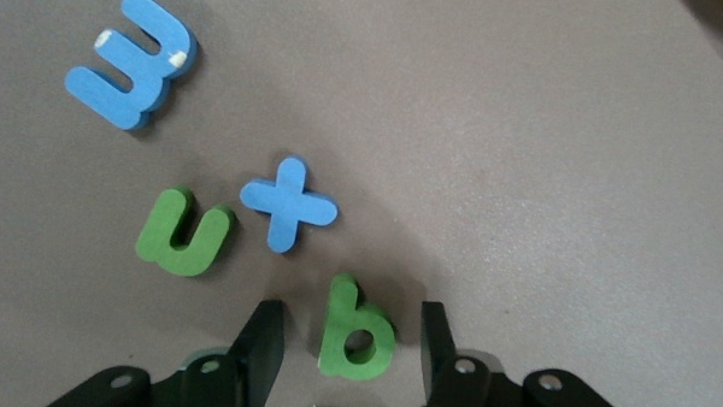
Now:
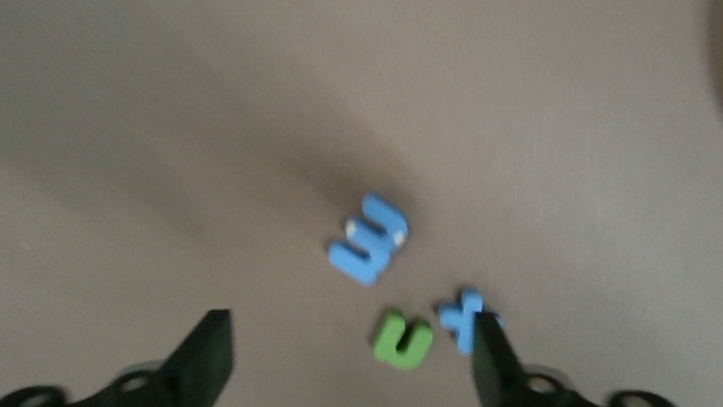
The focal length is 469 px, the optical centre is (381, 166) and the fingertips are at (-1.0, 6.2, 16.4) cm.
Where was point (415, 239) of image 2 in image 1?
[209, 69]
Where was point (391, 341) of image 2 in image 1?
[163, 229]
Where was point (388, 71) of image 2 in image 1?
out of view
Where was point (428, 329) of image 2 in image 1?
[223, 212]
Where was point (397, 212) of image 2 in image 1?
[175, 17]
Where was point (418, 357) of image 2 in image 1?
[206, 254]
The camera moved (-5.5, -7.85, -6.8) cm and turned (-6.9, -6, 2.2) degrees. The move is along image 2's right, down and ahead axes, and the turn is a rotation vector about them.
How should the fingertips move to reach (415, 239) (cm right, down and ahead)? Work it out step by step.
In image 1: (209, 69)
Lens distortion: small
With the camera's turn undone = (209, 69) rotated by (6.9, 6, -2.2) degrees = (254, 18)
Parallax in y = 18 - 239 = -221 px
Pixels from centre = 18 - 166 = -148 px
Depth = (focal length · move down - pixels from centre · move ahead) / parallax = (469 · (-7.85) - (-148) · (-6.8)) / (-221) = (-3681.65 - 1006.4) / (-221) = -4688.05 / (-221) = 21.2 cm
Right of the camera = (x - centre x) · depth / focal length = (415 - 381) · 21.2 / 469 = 1.5 cm
Down from the camera = (y - centre y) · depth / focal length = (239 - 166) · 21.2 / 469 = 3.3 cm
Offset = (right, down, depth) - fingertips = (1.5, 3.3, 21.2) - (-1.0, 6.2, 16.4) = (2.5, -2.9, 4.8) cm
Would the fingertips close on that exact spot? no
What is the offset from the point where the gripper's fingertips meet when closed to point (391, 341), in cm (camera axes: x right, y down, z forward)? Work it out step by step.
In image 1: (163, 229)
Lens distortion: small
With the camera's turn undone = (163, 229) rotated by (6.9, 6, -2.2) degrees = (223, 178)
Parallax in x = 223 - 391 = -168 px
Pixels from centre = 223 - 381 = -158 px
Depth = (focal length · move right - pixels from centre · move ahead) / parallax = (469 · (-5.5) - (-158) · (-6.8)) / (-168) = (-2579.5 - 1074.4) / (-168) = -3653.9 / (-168) = 21.7 cm
Right of the camera = (x - centre x) · depth / focal length = (391 - 381) · 21.7 / 469 = 0.5 cm
Down from the camera = (y - centre y) · depth / focal length = (341 - 166) · 21.7 / 469 = 8.1 cm
Offset = (right, down, depth) - fingertips = (0.5, 8.1, 21.7) - (-1.0, 6.2, 16.4) = (1.5, 1.9, 5.3) cm
Would the fingertips close on that exact spot? no
